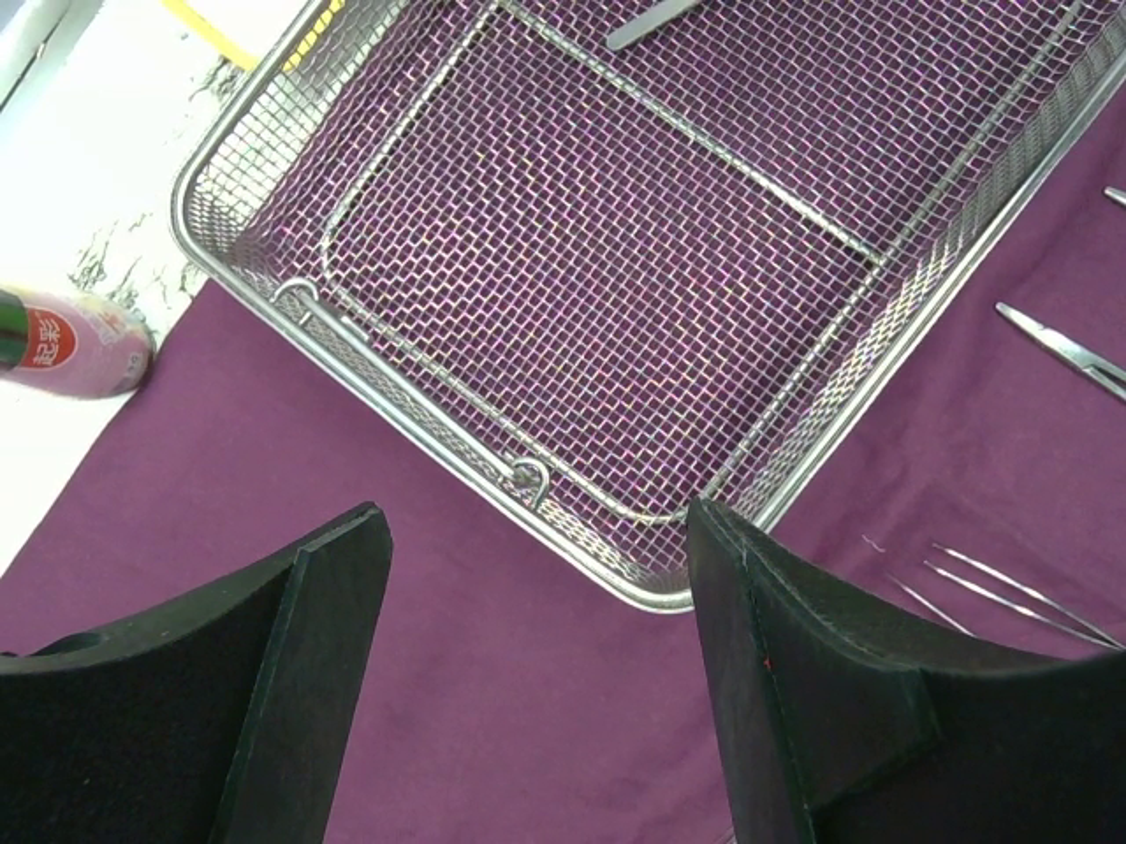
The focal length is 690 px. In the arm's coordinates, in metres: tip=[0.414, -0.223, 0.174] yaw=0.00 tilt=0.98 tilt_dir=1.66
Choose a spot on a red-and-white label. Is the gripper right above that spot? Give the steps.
Red-and-white label: at (53, 341)
Where the gripper would land: (595, 509)
Gap right in the image ≈ -0.211 m
Gap up in the image ≈ 0.067 m
Image right, in the arm's axes = (cos(yaw), sin(yaw)) = (cos(0.00), sin(0.00)) = (1.000, 0.000)
Image up, in the arm's axes = (-sin(yaw), cos(yaw)) = (0.000, 1.000)
Move = gap right × image right + gap up × image up = -0.211 × (1.000, 0.000) + 0.067 × (0.000, 1.000) = (-0.211, 0.067) m
Target = tip + move = (0.414, -0.223) + (-0.211, 0.067) = (0.203, -0.156) m
Distance to move = √((-0.211)² + 0.067²) = 0.221 m
Lined up (within 0.02 m)? 0.221 ≥ 0.02, so no
